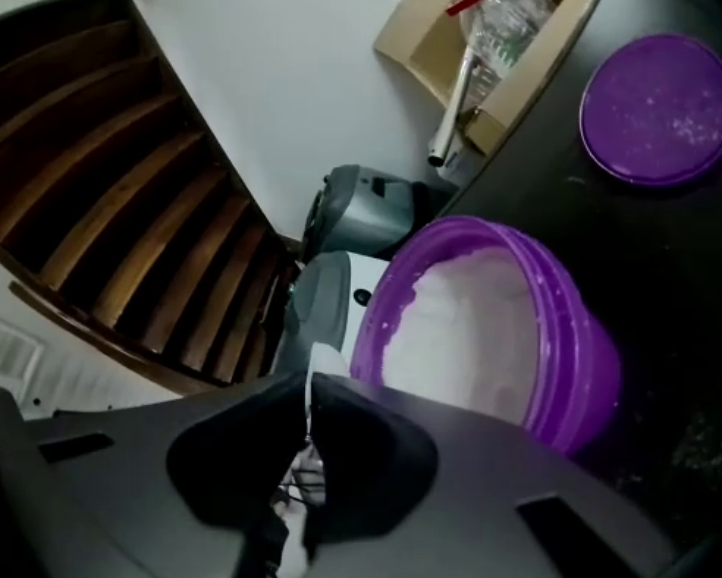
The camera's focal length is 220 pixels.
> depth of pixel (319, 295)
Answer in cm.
Around 50.0 centimetres.
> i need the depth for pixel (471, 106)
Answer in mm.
The depth is 402 millimetres.
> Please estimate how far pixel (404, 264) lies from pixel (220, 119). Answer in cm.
Straight line: 145.7 centimetres.
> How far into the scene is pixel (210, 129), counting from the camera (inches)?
Estimated at 36.4 inches.
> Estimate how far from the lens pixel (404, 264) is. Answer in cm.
18.3 centimetres, roughly.
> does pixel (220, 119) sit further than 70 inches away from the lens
no
